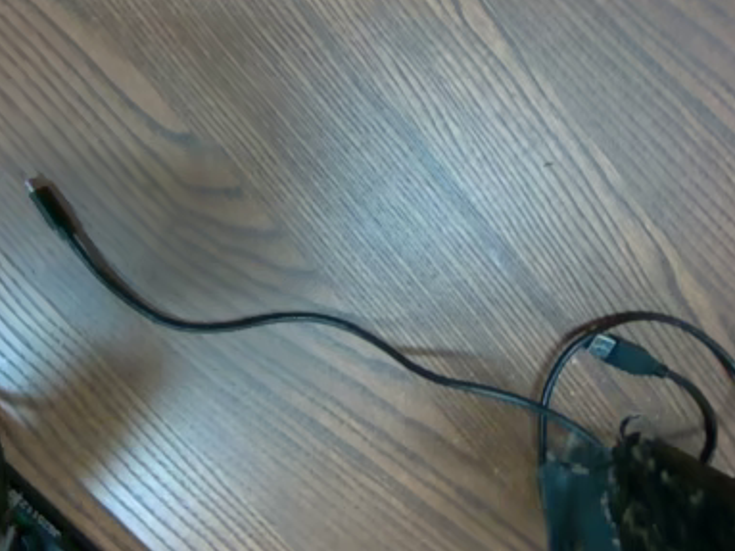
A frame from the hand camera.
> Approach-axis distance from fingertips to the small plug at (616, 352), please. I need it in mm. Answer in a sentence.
The approach depth from the fingertips to the small plug at (616, 352) is about 227 mm.
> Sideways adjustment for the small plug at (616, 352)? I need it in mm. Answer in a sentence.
To line the gripper up with the small plug at (616, 352), it needs to move 177 mm right.
